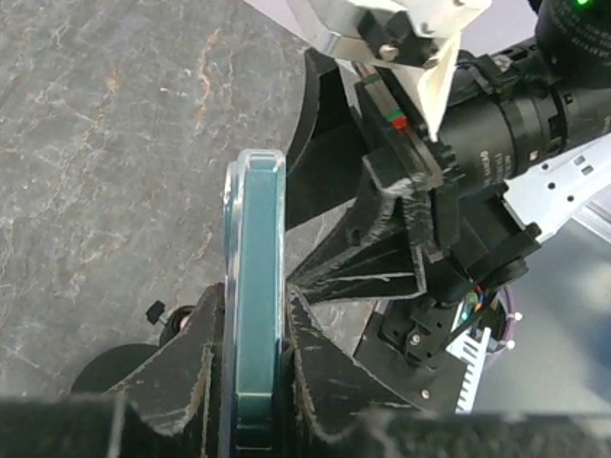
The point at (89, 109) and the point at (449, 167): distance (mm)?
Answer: 459 mm
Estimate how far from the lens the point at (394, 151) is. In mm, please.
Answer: 225 mm
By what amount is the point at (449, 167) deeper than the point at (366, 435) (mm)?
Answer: 189 mm
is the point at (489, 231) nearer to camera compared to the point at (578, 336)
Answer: Yes
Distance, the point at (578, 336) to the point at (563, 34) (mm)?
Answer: 557 mm
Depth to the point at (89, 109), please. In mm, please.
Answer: 577 mm
